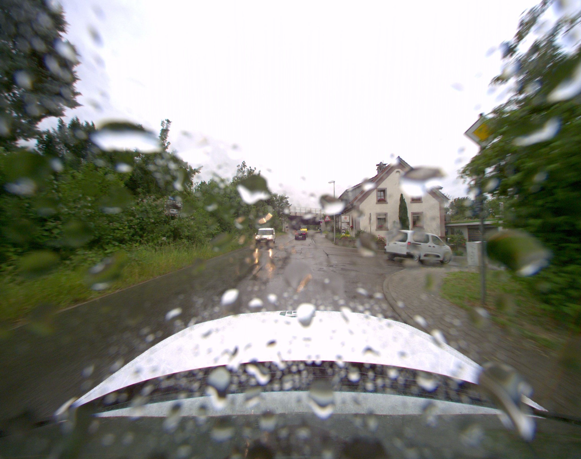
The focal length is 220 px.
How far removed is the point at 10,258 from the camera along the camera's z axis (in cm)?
514

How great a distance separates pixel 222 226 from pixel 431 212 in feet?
68.1

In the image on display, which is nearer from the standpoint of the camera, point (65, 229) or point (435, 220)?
point (65, 229)

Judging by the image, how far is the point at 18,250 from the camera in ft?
16.5

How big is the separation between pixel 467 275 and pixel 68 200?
1236cm

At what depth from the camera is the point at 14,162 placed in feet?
16.9

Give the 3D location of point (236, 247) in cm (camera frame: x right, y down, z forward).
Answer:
(-467, 157, 1745)

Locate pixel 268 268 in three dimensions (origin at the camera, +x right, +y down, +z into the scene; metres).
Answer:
(-1.03, 1.55, 8.57)

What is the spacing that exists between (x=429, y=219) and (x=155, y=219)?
2402 centimetres

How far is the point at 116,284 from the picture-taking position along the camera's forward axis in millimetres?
5876

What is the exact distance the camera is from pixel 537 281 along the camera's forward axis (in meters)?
2.62

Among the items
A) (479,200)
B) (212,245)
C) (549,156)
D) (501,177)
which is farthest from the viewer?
(212,245)

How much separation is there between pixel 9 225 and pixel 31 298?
2.03 metres

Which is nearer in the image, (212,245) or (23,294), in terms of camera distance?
(23,294)

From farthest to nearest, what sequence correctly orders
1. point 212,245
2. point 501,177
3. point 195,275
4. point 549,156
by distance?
point 212,245 → point 195,275 → point 501,177 → point 549,156

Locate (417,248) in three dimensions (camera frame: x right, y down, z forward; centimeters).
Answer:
(668, 107, 1181)

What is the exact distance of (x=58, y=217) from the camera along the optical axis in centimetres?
607

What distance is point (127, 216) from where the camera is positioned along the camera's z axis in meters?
8.18

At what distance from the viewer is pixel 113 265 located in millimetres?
6311

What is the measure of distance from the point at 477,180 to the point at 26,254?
9703 millimetres

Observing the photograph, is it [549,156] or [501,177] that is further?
[501,177]

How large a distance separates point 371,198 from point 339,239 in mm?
5959

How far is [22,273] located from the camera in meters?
5.14
